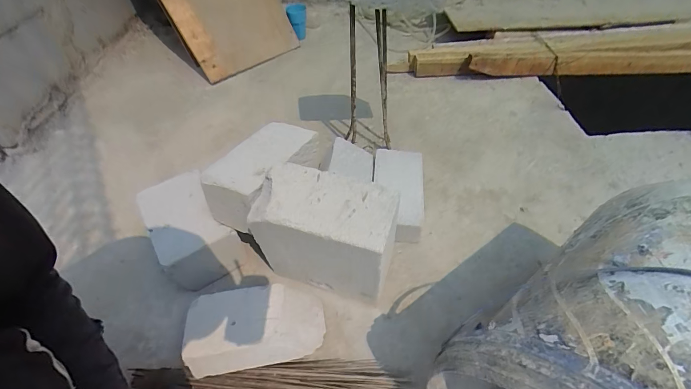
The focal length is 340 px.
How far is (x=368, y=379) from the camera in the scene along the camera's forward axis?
488 millimetres

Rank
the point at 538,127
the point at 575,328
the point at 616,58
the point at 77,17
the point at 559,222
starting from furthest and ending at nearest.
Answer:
1. the point at 77,17
2. the point at 616,58
3. the point at 538,127
4. the point at 559,222
5. the point at 575,328

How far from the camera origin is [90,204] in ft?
2.57

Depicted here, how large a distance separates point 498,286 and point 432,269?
11.2 centimetres

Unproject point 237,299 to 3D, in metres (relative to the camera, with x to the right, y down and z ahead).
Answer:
(-0.165, 0.160, 0.513)

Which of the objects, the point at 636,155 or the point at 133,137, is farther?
the point at 133,137

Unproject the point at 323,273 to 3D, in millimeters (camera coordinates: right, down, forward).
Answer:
(-35, 127, 546)

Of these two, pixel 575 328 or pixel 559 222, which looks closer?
pixel 575 328

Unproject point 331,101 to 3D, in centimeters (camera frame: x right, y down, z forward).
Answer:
(-4.2, -28.4, 103.4)

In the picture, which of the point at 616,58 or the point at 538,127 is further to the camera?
the point at 616,58

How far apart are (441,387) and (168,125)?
3.262 feet

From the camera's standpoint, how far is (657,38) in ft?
3.29

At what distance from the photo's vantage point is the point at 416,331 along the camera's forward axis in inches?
21.87

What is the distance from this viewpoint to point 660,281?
0.967ft

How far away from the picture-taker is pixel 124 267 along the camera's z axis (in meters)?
0.67

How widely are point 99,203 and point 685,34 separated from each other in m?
1.65

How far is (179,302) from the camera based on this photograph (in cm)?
59.5

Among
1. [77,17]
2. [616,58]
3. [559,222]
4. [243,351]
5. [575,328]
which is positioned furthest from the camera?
[77,17]

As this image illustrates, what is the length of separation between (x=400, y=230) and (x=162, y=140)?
0.75 meters

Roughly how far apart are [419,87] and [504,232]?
538 millimetres

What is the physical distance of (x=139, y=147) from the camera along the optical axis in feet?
3.12

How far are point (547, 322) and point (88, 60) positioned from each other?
1515 millimetres

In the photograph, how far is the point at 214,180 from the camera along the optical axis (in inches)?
20.73
